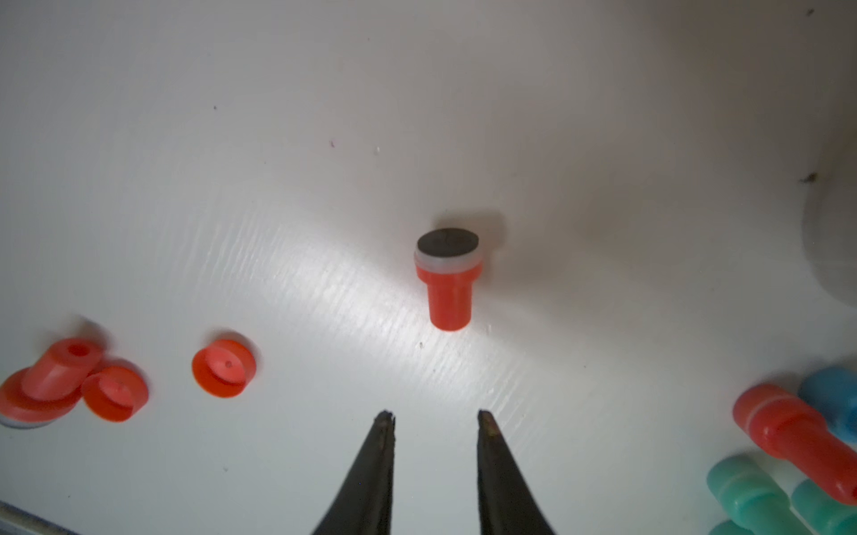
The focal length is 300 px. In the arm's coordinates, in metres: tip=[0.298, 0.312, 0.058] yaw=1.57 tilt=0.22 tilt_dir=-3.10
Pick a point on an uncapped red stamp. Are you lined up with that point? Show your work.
Uncapped red stamp: at (447, 282)
Where the gripper would land: (438, 349)
Gap right in the image ≈ 0.003 m
Gap up in the image ≈ 0.038 m
Image right, in the arm's axes = (cos(yaw), sin(yaw)) = (cos(1.57), sin(1.57)) = (0.001, 1.000)
Image up, in the arm's axes = (-sin(yaw), cos(yaw)) = (-1.000, 0.001)
Move = gap right · image right + gap up · image up = 0.003 · (0.001, 1.000) + 0.038 · (-1.000, 0.001) = (-0.038, 0.003) m
Target = tip + move = (0.298, 0.312) + (-0.038, 0.003) = (0.260, 0.315) m
Distance to move = √((-0.038)² + 0.003²) = 0.038 m
Lined up (within 0.02 m)? 0.038 ≥ 0.02, so no
